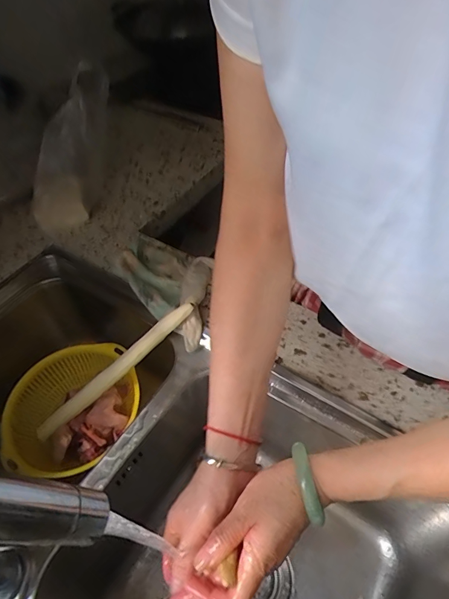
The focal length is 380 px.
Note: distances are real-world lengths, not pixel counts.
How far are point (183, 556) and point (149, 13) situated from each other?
1.353 m

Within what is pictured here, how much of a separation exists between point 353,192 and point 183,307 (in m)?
0.325

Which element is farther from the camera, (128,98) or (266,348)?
(128,98)

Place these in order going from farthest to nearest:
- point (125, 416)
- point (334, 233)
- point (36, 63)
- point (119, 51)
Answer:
point (119, 51) → point (36, 63) → point (125, 416) → point (334, 233)

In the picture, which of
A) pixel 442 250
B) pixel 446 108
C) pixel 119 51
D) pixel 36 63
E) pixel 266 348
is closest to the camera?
pixel 446 108

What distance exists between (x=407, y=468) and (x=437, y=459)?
0.022 metres

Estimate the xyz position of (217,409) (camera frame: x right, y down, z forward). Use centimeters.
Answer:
(-0.6, 10.1, 35.1)

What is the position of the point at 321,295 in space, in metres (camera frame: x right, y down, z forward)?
(0.092, -0.004, 0.362)

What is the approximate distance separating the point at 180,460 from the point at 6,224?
531 mm

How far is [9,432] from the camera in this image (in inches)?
23.47

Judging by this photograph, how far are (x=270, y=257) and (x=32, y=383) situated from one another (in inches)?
19.77

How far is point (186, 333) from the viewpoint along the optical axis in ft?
1.731

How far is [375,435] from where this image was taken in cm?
43.9

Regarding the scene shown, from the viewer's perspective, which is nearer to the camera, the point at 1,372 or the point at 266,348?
the point at 266,348

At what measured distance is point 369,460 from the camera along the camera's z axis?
30.3 cm

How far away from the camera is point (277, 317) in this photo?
1.197 feet

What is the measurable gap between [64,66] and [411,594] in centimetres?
135.1

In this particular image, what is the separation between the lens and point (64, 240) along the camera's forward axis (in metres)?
0.677

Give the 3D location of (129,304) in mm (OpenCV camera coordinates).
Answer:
(-193, 10, 772)

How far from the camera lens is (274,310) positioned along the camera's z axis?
363 millimetres

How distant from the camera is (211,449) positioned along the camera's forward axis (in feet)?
1.134

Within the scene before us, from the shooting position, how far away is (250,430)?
0.353 metres

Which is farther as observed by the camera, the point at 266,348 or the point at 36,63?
the point at 36,63
